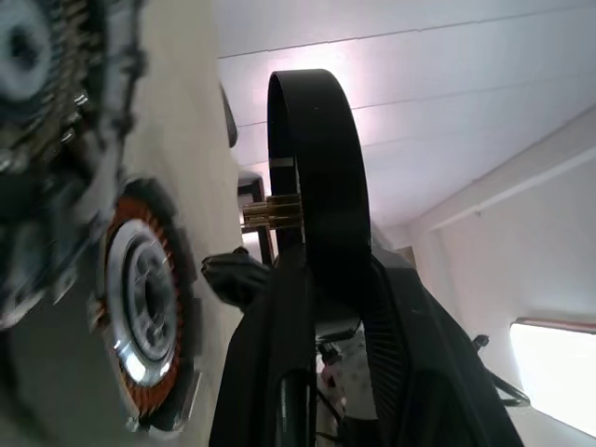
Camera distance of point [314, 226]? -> 0.083 m
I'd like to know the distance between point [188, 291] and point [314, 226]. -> 0.153 m
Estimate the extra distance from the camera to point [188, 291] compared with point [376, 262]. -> 0.133 m
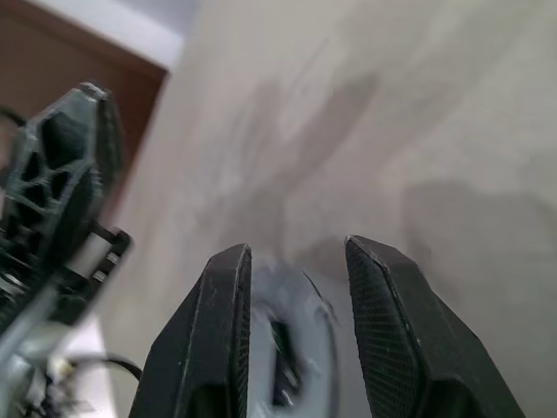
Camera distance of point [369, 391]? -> 0.083 m
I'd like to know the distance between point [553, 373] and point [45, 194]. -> 0.140 m
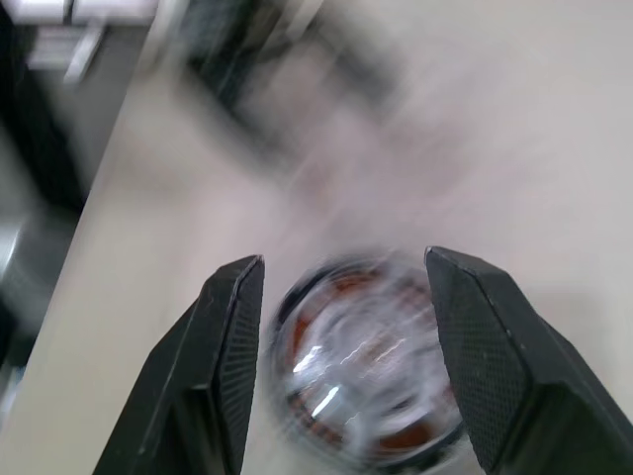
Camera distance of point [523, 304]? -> 0.069 m
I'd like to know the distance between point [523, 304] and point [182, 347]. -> 0.060 m
